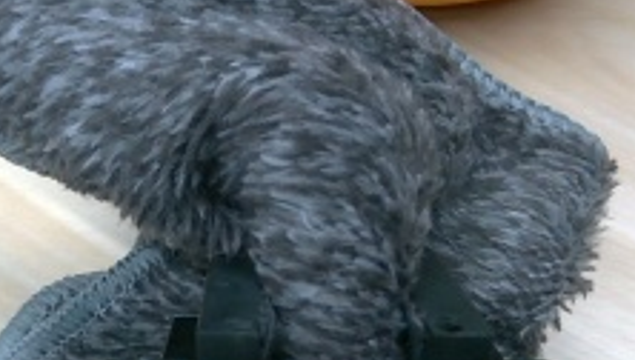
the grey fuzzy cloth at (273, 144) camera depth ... 8.6 centimetres
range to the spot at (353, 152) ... 8.6 centimetres
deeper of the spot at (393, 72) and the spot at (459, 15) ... the spot at (459, 15)
